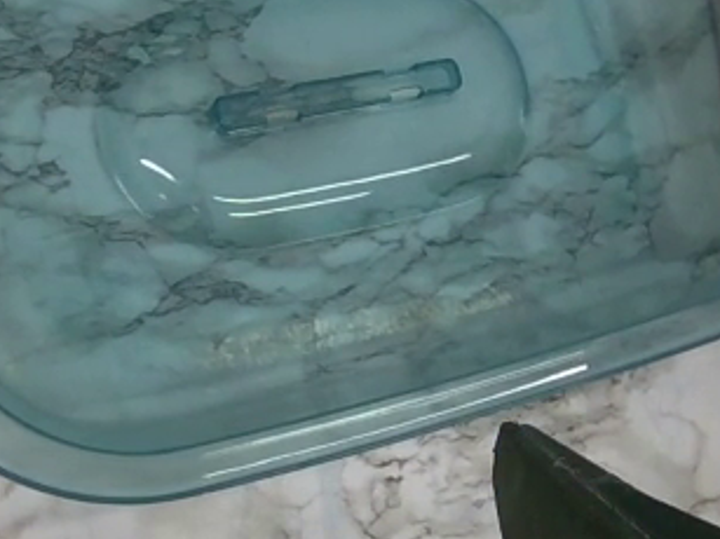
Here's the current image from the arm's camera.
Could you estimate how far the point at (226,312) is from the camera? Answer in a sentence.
From where the picture was taken, the point at (226,312) is about 338 mm away.
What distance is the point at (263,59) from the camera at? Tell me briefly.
The depth of the point at (263,59) is 364 mm.
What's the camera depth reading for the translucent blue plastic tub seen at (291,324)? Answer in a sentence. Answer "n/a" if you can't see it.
In camera coordinates, the translucent blue plastic tub seen at (291,324) has a depth of 347 mm.
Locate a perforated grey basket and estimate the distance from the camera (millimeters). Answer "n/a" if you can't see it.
n/a
